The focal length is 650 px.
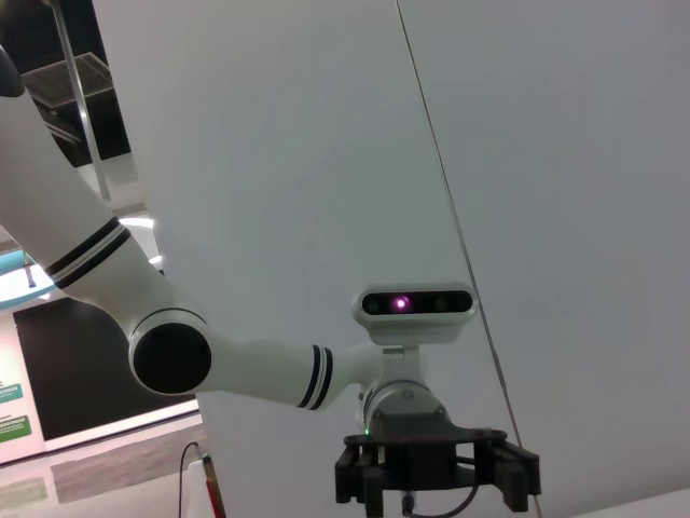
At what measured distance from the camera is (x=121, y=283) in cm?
48.5

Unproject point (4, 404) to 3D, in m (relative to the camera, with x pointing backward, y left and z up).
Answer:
(-3.849, 2.029, -0.838)

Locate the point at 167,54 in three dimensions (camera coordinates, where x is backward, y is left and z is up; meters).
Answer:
(-0.892, 0.250, 0.279)

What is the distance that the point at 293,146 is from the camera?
34.40 inches

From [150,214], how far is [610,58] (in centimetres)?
63.4

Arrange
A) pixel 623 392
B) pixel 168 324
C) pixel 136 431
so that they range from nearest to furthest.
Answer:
1. pixel 168 324
2. pixel 623 392
3. pixel 136 431

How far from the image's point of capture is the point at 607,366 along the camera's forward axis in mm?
828

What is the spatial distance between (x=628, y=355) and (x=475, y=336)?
7.40 inches

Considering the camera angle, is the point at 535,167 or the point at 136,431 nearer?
the point at 535,167

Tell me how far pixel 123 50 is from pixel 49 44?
2659 mm

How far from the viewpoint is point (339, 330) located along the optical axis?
33.88 inches

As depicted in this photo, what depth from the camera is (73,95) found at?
3473 mm

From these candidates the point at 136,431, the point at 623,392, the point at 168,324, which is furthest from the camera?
the point at 136,431

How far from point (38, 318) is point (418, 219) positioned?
3.41m

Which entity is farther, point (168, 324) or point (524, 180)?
point (524, 180)

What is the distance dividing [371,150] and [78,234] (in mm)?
469

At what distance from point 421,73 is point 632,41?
26.6 cm

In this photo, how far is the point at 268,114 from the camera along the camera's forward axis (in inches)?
34.55

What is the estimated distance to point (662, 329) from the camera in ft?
2.70

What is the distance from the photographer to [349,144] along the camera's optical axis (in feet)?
2.84

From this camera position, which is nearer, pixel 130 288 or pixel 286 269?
pixel 130 288

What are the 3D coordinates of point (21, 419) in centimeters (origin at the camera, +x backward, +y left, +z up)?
(-383.8, 192.9, -92.3)

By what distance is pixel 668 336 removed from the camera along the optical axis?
0.82 meters
